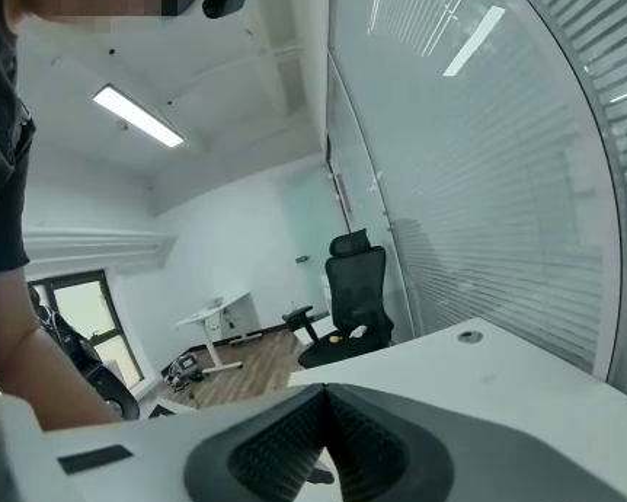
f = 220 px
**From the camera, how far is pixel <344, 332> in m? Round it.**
The camera depth at pixel <344, 332> is 1.5 m.

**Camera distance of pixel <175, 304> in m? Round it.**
Seen from the camera, pixel <175, 304> lies at a depth of 3.4 m.

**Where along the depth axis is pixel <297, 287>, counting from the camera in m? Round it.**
The depth of pixel <297, 287> is 3.3 m.

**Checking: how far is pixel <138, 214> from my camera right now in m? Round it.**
The camera depth at pixel <138, 214> is 3.1 m.

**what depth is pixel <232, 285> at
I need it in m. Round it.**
Looking through the camera, pixel <232, 285> is about 3.3 m away.

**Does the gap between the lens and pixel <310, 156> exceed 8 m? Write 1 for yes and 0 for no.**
0

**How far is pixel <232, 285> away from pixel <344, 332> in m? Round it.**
Measured in 3D, the distance from pixel <232, 285> to pixel <344, 332> is 2.4 m.

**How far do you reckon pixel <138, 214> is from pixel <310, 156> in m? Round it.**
The distance separating pixel <138, 214> and pixel <310, 156> is roughly 2.8 m.

